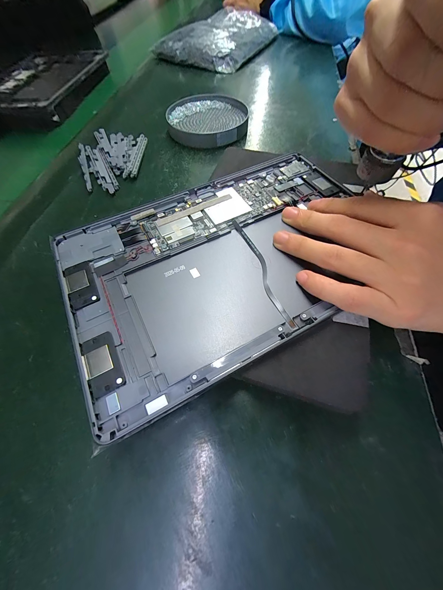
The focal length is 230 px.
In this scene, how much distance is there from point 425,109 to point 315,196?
0.322 ft

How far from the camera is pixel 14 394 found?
156 mm

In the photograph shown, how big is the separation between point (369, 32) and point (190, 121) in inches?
10.08

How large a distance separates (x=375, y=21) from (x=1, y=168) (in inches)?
18.76

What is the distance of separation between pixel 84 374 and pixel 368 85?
0.24 m

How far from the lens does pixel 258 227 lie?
0.670 ft

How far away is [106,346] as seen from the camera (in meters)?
0.14

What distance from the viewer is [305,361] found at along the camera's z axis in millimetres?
142

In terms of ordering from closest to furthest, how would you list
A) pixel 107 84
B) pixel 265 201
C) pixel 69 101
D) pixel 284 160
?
pixel 265 201
pixel 284 160
pixel 69 101
pixel 107 84

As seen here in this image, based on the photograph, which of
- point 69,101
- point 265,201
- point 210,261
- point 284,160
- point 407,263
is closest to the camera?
point 407,263

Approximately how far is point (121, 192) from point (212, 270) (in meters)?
0.17

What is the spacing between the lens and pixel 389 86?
0.399ft

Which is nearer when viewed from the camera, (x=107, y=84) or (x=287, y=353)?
(x=287, y=353)

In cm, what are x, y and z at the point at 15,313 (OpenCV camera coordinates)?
(-16.8, 1.5, 18.7)

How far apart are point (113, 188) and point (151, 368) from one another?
8.88 inches

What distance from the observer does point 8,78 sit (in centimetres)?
39.1

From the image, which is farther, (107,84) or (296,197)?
(107,84)

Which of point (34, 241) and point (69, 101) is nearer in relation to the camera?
point (34, 241)

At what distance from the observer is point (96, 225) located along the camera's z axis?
0.20 m

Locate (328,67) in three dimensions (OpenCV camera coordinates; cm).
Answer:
(25.8, -55.1, 55.3)

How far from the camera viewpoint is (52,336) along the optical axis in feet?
0.58

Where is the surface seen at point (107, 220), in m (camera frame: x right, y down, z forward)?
(-0.101, -0.065, 0.202)

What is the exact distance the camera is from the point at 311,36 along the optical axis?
1.680 ft
